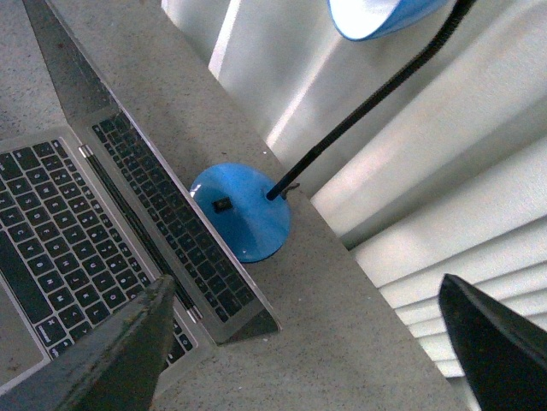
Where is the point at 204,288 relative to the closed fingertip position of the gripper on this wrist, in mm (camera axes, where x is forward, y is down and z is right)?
(257, 61, -81)

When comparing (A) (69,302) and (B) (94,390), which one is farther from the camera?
(A) (69,302)

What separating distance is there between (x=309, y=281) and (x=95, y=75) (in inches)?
12.85

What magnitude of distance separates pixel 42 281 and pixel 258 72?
38.1 centimetres

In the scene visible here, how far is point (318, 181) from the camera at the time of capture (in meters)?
0.495

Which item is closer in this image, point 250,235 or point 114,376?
point 114,376

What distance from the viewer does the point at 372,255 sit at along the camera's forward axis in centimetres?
46.0

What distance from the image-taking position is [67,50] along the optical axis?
0.222 m

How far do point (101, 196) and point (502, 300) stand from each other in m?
0.433

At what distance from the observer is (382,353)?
1.397 feet

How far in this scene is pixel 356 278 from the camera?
465mm

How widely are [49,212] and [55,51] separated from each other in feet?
0.505

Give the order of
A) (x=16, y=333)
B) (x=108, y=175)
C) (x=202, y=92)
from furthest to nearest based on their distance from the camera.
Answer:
1. (x=202, y=92)
2. (x=108, y=175)
3. (x=16, y=333)

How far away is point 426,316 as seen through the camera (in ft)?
1.416

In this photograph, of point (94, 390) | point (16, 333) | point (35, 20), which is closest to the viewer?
point (94, 390)

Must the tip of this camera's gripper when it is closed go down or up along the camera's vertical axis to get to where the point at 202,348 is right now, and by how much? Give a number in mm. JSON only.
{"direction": "down", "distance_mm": 113}

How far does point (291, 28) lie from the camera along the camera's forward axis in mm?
439

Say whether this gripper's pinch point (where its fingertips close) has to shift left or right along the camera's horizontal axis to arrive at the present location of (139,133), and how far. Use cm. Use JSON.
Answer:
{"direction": "left", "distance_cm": 7.8}

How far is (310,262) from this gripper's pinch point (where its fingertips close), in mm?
350

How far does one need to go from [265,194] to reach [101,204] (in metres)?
0.187

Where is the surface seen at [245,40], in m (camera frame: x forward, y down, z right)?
(0.467, -0.233, -0.039)

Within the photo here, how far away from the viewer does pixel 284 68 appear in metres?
0.485

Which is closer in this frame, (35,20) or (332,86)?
(35,20)

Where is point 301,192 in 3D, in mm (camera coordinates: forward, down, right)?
(497, -25, 40)

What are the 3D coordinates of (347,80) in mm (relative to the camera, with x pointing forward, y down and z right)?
(381, -146, 83)

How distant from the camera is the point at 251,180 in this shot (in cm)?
43.6

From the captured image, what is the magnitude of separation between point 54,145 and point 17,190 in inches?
2.48
